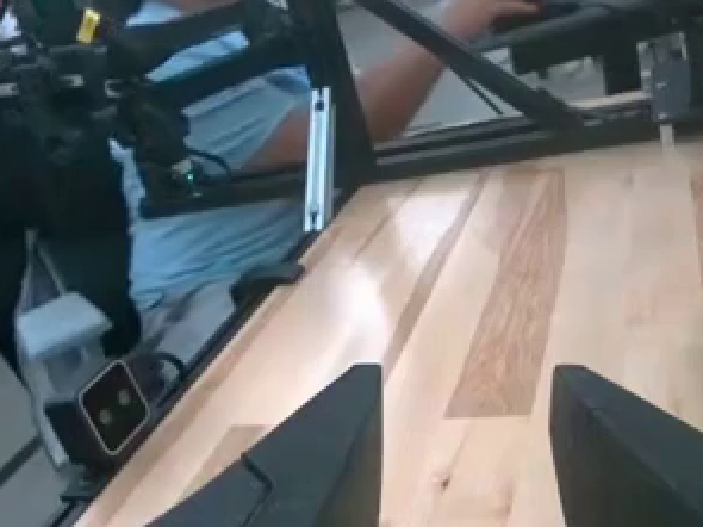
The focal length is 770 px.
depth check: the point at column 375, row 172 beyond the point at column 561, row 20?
yes
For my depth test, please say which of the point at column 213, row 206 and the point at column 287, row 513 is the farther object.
point at column 213, row 206
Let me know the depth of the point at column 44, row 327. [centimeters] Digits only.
45.9
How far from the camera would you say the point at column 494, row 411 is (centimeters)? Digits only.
39.7
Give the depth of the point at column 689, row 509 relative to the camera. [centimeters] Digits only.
6.4
